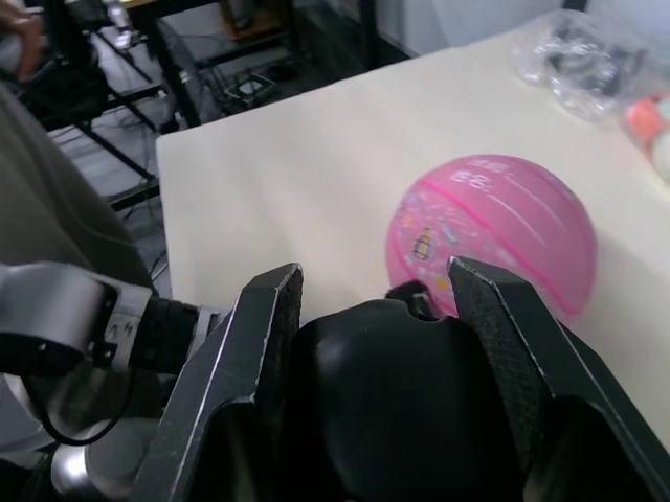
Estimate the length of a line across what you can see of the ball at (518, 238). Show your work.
Physical size ≈ 16.1 cm
Endpoints: (389, 229), (596, 244)
Size in the image = √((596 − 389)² + (244 − 229)²) = 208 px
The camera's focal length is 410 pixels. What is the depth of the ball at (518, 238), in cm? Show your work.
Distance = focal length × physical size / size in the image = 410 × 16.1 / 208 = 31.7 cm
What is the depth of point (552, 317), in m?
0.067
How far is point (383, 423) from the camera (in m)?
0.067
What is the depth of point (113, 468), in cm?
40.5
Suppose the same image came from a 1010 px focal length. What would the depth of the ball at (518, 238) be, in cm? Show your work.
Distance = focal length × physical size / size in the image = 1010 × 16.1 / 208 = 78.2 cm
